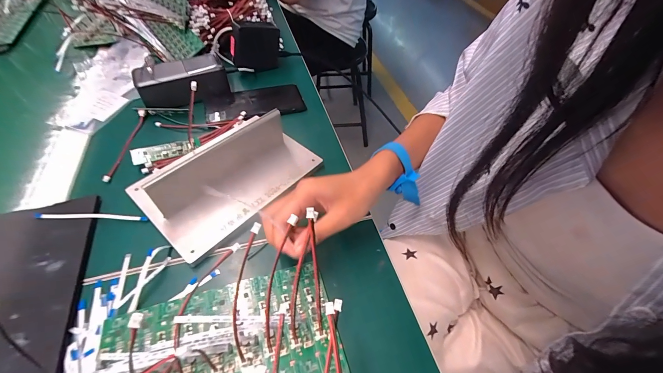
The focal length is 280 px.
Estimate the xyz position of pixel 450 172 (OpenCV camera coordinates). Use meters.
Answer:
(0.140, -0.017, 0.333)

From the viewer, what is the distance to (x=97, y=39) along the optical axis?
1.912ft

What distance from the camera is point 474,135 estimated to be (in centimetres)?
29.6

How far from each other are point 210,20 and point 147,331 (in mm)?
504

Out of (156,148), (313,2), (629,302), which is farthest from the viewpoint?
(313,2)

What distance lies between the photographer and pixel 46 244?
29.5 cm

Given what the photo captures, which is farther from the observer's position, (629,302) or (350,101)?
(350,101)

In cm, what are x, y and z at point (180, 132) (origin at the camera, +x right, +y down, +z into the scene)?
(-23.6, -8.5, 44.5)

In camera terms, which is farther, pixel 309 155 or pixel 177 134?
pixel 177 134

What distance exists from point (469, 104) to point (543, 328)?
0.970 feet

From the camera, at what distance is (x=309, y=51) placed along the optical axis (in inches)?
37.30

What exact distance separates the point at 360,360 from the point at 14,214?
407mm

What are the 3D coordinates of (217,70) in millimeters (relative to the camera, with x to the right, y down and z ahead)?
(-178, -183, 446)

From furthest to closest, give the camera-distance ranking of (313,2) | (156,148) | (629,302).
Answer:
1. (313,2)
2. (156,148)
3. (629,302)

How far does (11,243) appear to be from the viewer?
11.71 inches

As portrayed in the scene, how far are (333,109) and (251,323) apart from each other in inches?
55.33

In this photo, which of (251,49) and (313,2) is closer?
(251,49)

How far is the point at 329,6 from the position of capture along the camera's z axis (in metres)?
0.865

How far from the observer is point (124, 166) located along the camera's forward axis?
369 millimetres

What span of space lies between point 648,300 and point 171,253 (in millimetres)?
400

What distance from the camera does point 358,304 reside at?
278 millimetres

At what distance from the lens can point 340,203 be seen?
26.6 cm

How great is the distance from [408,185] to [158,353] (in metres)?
0.275
